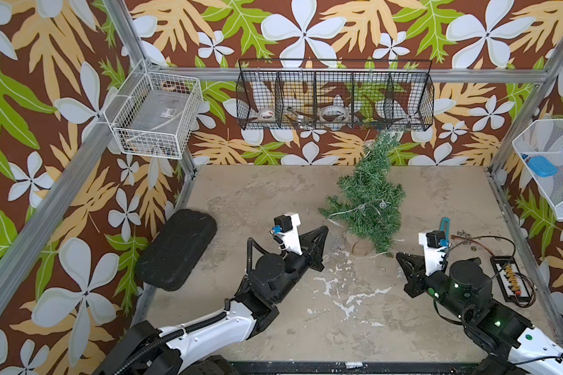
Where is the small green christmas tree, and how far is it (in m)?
(370, 203), 0.786 m
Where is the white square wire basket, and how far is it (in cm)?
(156, 113), 87.5 cm
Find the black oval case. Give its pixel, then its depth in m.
(170, 258), 0.911 m
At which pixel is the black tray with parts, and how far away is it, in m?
(508, 269), 0.947 m
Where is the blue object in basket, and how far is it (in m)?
(540, 164), 0.881 m
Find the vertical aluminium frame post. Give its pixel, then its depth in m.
(542, 88), 0.977 m
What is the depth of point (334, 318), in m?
0.874
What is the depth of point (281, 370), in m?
0.811
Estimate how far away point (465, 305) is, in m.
0.576
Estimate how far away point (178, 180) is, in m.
1.198
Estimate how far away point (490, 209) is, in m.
1.128
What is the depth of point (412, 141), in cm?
117.5
